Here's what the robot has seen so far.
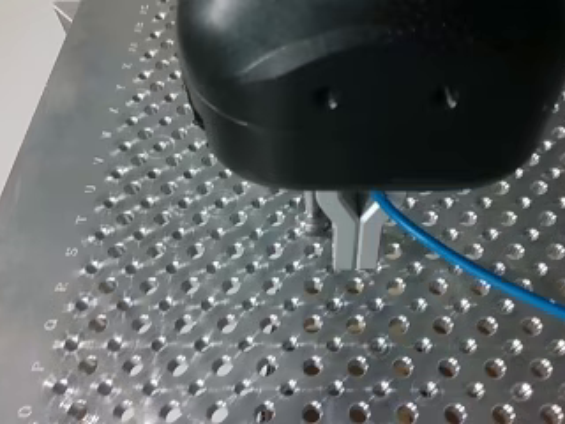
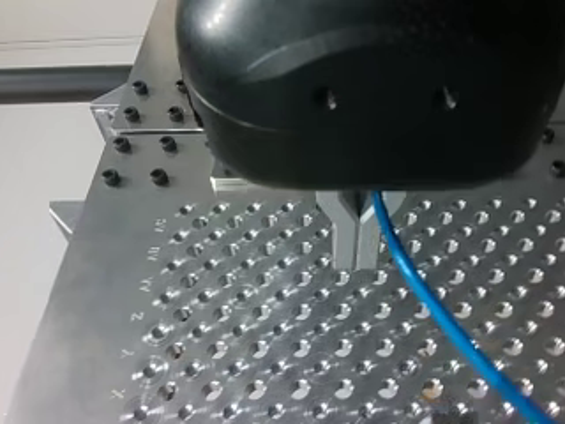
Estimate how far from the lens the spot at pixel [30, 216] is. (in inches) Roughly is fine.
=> 55
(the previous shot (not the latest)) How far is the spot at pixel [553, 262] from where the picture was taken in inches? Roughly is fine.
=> 10
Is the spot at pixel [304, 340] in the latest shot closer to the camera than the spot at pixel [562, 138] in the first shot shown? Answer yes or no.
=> yes
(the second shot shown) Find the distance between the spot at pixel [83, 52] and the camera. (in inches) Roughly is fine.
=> 68
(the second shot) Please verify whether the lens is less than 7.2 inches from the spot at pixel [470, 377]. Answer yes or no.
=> no
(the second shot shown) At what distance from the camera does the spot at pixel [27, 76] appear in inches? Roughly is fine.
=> 19
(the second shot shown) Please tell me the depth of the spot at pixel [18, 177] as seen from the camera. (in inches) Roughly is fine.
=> 59
